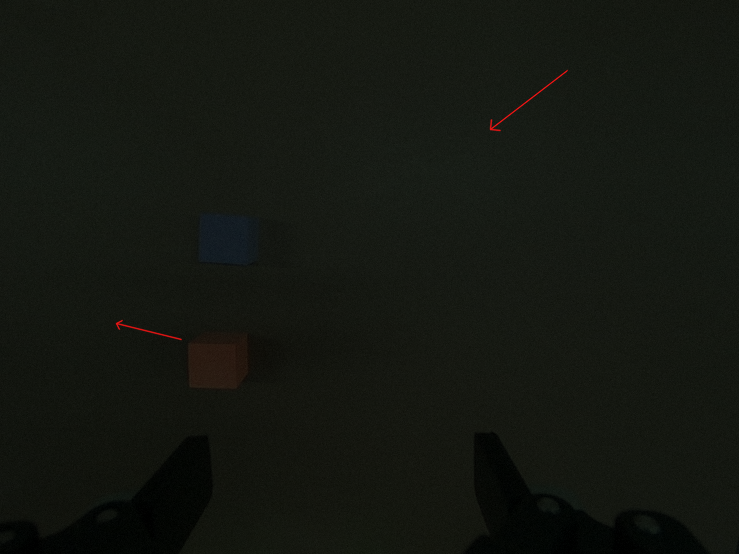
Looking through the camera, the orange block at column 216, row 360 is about 57.6 cm away.
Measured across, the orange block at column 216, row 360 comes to 8.0 cm.
